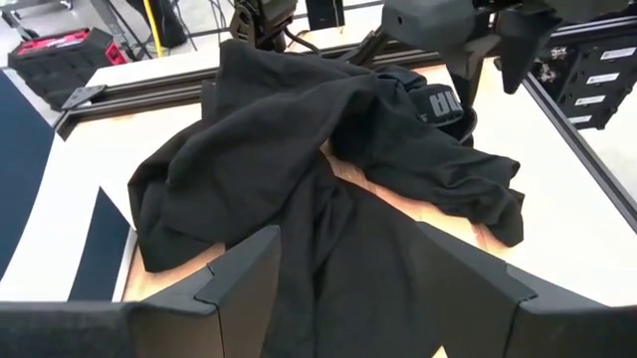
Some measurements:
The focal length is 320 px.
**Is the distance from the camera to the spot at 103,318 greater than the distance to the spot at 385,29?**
nope

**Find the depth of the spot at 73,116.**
22 inches

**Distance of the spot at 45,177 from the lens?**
10 inches

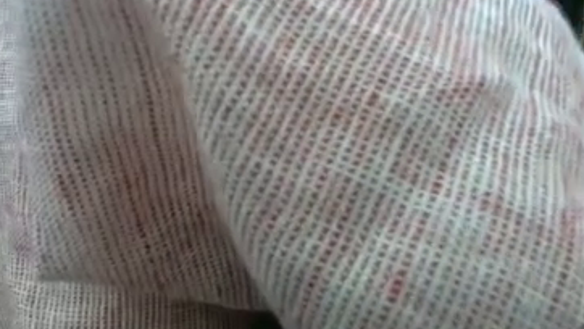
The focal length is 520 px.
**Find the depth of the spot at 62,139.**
3 inches

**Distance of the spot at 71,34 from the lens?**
3 inches

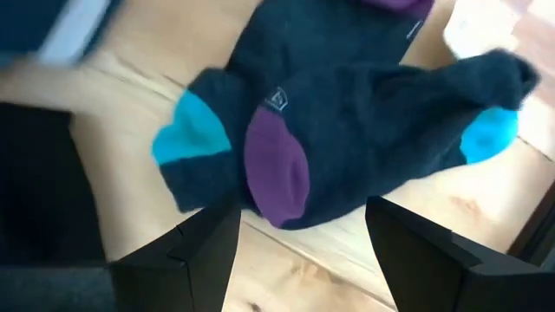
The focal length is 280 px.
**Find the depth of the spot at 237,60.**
6 inches

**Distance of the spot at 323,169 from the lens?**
5 inches

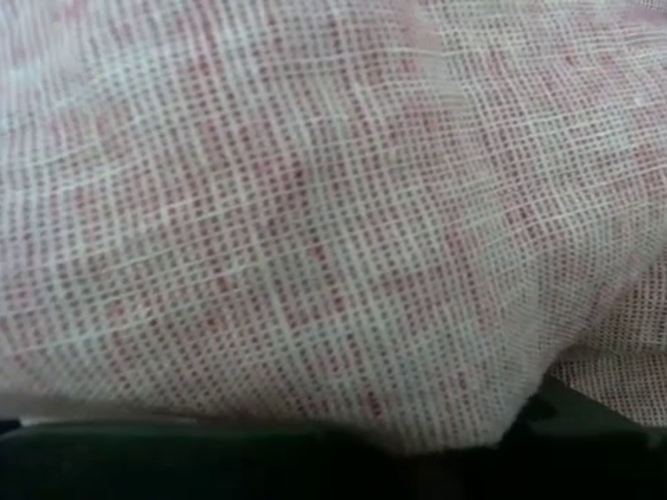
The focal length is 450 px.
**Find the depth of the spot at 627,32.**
3 inches

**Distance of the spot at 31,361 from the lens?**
2 inches

